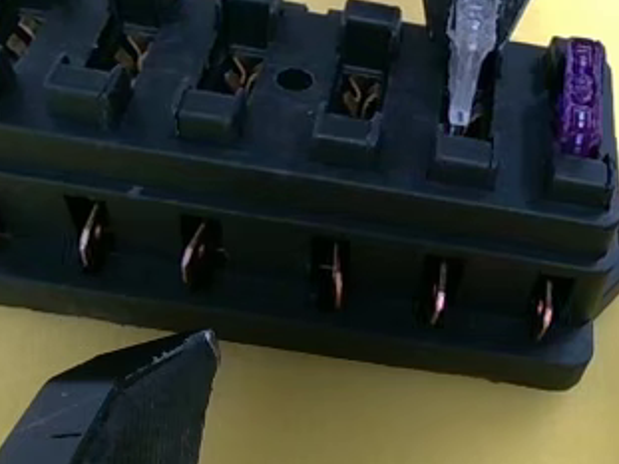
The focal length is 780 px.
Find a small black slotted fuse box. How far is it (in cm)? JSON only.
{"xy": [148, 148], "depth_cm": 9.4}
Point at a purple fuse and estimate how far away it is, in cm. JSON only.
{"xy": [578, 138], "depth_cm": 9.7}
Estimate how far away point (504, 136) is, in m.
0.103
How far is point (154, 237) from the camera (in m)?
0.104
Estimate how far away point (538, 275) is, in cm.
10.3
